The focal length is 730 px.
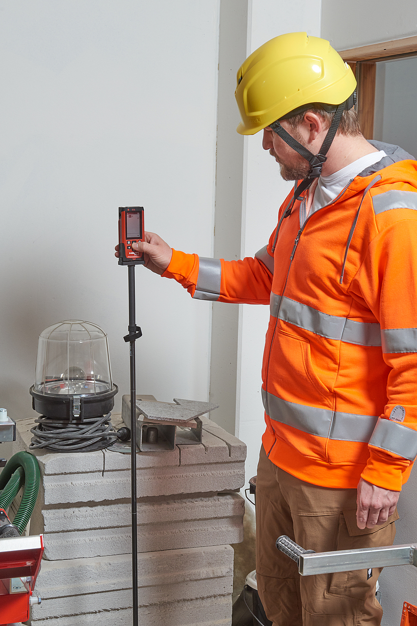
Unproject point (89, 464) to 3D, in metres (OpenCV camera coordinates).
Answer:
(-0.38, 0.48, 2.33)

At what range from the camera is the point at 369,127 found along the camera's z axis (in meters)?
2.75

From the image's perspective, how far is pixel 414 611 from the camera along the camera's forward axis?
208 centimetres

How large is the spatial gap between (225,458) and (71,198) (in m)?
1.22

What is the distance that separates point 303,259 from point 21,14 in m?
1.67

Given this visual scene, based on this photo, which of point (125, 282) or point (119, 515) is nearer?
point (119, 515)

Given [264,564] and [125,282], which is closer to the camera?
[264,564]

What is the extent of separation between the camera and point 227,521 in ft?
8.28

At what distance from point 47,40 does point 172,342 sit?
131cm

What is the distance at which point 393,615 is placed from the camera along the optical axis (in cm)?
249

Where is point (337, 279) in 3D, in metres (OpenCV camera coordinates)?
(0.31, -0.08, 1.76)

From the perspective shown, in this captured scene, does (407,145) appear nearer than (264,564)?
No

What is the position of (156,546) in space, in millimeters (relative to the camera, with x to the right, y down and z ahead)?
(-177, 789, 2445)

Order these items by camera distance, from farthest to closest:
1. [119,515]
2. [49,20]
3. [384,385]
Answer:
[49,20] > [119,515] > [384,385]

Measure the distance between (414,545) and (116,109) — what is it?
7.41ft

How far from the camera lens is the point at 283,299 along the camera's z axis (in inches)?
75.2

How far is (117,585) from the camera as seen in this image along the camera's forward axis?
238 centimetres

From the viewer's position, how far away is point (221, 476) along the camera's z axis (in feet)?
8.18

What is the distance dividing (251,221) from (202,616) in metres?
1.52

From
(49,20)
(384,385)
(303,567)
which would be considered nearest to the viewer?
(303,567)

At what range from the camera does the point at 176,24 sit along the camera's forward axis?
3.04 metres

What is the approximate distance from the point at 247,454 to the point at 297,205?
4.66 ft

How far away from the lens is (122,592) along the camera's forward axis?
2.39m
